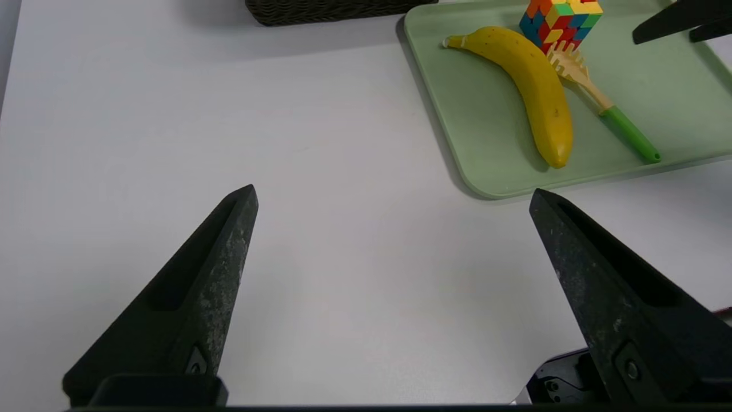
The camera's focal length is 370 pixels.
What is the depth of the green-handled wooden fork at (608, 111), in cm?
42.4
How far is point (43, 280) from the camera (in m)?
0.295
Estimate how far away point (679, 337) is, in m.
0.069
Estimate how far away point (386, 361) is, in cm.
29.0
